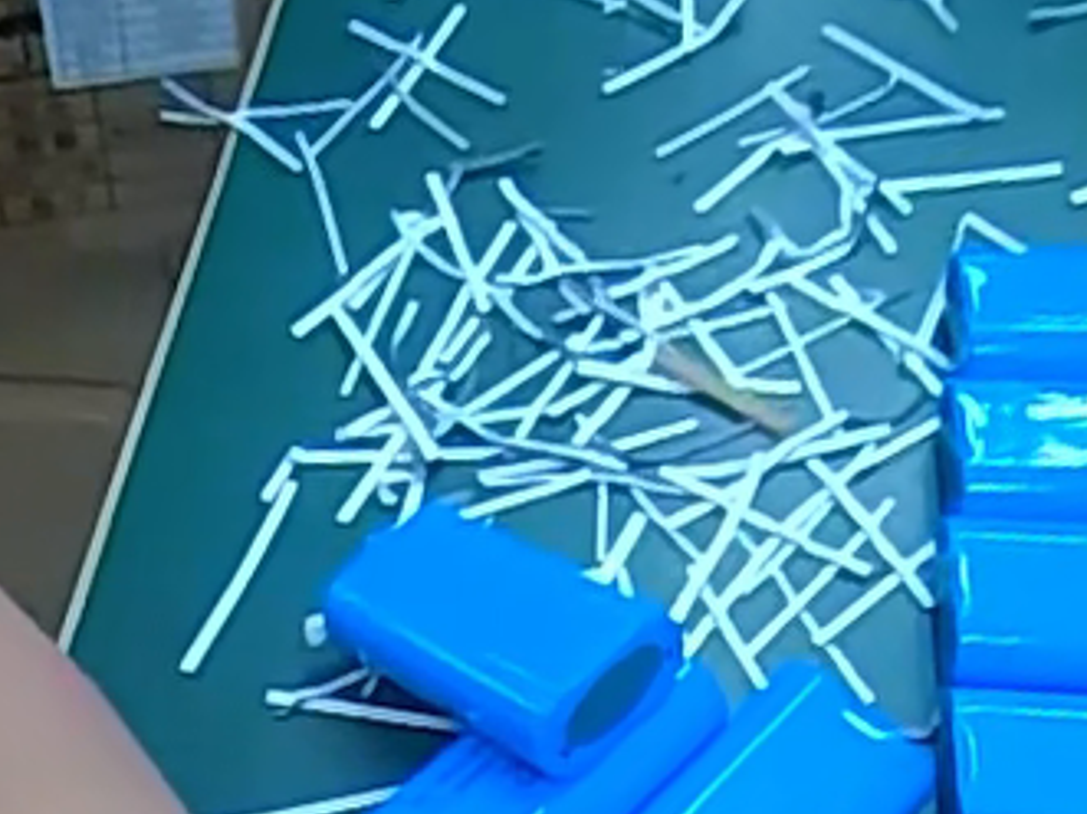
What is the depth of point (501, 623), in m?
0.344
